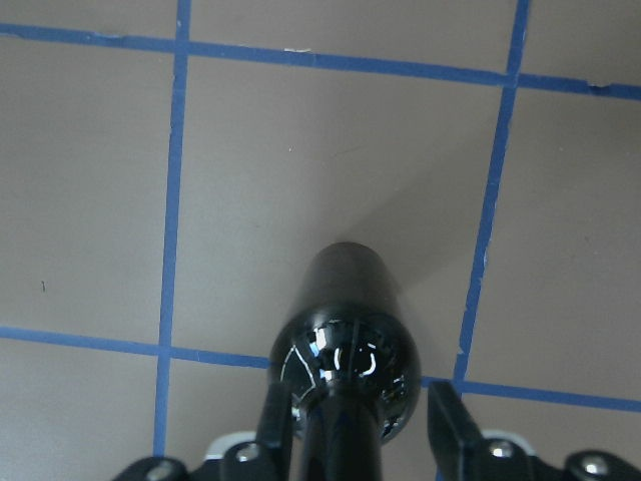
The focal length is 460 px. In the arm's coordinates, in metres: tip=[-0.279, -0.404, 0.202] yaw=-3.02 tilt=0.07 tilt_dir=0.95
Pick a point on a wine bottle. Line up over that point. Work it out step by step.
Wine bottle: at (346, 352)
Spot straight below the gripper: (359, 408)
Error right in the picture ≈ -0.004 m
Error up in the picture ≈ 0.006 m
Picture right, in the arm's axes = (cos(yaw), sin(yaw)) = (cos(-3.02), sin(-3.02)) = (-0.993, -0.121)
Picture up, in the arm's axes = (-sin(yaw), cos(yaw)) = (0.121, -0.993)
Move = error right · picture right + error up · picture up = -0.004 · (-0.993, -0.121) + 0.006 · (0.121, -0.993) = (0.005, -0.005) m
Goal = tip + move = (-0.279, -0.404) + (0.005, -0.005) = (-0.274, -0.409) m
Length of the move = √(0.005² + (-0.005)²) = 0.007 m
Already lined up (within 0.02 m)? 0.007 < 0.02, so yes
